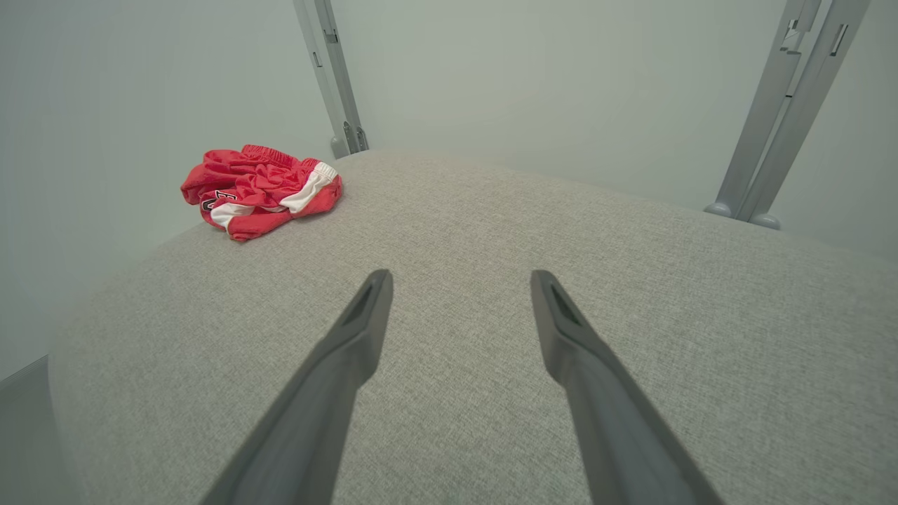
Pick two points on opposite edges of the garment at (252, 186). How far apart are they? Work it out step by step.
Actual size ~ 15.1 cm
Endpoints: (200, 206), (321, 161)
Size in pixels = sqrt((321 - 200)**2 + (206 - 161)**2) = 129 px
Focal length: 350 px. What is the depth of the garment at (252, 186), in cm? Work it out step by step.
Depth = focal length * actual size / size in pixels = 350 * 15.1 / 129 = 41.0 cm
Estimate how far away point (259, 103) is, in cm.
83.4
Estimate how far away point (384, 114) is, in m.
1.01
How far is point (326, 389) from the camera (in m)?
0.07
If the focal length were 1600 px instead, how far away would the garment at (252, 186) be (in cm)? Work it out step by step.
Depth = focal length * actual size / size in pixels = 1600 * 15.1 / 129 = 187.3 cm
